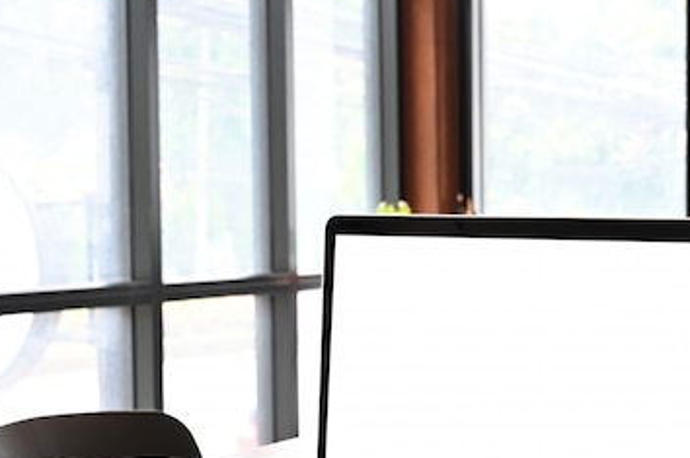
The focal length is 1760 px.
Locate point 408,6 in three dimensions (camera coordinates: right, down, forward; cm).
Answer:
(23, -82, 652)

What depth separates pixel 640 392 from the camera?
1.70 m

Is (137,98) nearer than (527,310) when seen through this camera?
No

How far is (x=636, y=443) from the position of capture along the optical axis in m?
1.68

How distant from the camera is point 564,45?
21.7 ft

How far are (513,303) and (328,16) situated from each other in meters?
4.44

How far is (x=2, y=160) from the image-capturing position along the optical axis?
14.8 feet

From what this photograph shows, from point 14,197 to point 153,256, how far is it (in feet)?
1.85

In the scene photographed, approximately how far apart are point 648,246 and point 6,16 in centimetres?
310

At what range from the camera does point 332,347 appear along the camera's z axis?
1.89 meters

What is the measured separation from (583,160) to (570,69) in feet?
1.14

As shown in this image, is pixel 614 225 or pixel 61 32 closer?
pixel 614 225

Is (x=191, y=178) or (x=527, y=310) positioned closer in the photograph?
(x=527, y=310)

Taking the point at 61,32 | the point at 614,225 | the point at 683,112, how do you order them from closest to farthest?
the point at 614,225
the point at 61,32
the point at 683,112

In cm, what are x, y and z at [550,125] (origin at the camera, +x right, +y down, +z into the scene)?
(78, -39, 665)

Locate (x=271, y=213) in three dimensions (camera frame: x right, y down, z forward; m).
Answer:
(-0.24, -0.05, 5.73)

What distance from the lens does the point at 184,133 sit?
530 cm

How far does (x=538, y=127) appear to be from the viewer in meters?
6.67

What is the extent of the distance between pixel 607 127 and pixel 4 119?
9.11 ft

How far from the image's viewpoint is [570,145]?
6627 millimetres

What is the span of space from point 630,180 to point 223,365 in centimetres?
189

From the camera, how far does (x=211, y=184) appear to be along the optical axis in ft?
17.9

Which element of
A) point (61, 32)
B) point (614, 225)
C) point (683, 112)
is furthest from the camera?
point (683, 112)
